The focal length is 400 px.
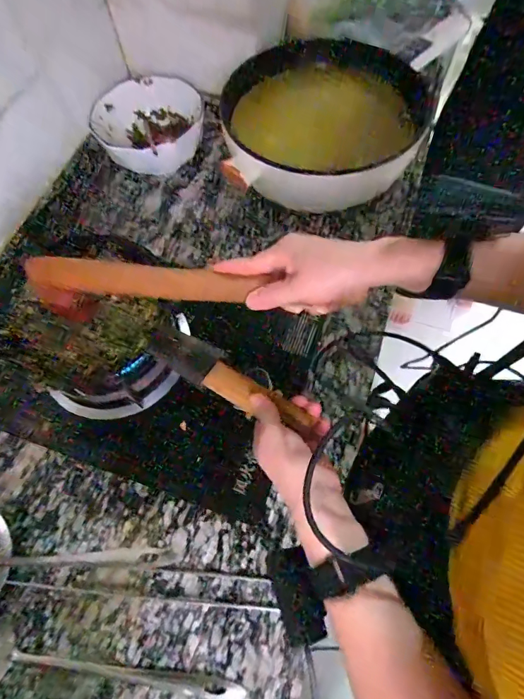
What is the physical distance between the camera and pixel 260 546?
48.2 cm

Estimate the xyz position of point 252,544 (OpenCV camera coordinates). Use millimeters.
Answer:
(-11, 234, 483)

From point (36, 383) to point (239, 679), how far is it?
430 millimetres

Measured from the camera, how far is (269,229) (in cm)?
70.0

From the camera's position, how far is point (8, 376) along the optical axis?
56.3 cm

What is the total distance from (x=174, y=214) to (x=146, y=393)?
0.351 m

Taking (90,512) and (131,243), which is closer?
(90,512)

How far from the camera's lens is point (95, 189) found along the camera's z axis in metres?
0.678

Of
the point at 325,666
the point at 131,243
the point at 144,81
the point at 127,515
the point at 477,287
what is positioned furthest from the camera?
the point at 144,81

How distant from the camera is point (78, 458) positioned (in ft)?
1.754

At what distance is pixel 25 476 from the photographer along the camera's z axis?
52.6 centimetres

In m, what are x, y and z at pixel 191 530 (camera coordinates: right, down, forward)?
(-0.087, 0.222, 0.494)

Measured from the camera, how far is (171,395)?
53.8 cm

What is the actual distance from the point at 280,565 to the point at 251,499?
8.0 cm

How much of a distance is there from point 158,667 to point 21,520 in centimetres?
23.9

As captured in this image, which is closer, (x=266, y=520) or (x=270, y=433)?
(x=270, y=433)

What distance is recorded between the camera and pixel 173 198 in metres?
0.732

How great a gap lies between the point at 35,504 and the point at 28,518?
0.057 ft

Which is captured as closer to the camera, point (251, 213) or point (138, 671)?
point (138, 671)

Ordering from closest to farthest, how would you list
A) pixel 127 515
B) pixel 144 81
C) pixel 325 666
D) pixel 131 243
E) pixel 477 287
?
1. pixel 477 287
2. pixel 325 666
3. pixel 127 515
4. pixel 131 243
5. pixel 144 81

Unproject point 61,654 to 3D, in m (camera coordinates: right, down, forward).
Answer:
(-0.224, 0.341, 0.451)

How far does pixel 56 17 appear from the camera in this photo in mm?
668

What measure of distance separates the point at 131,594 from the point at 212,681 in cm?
12.6
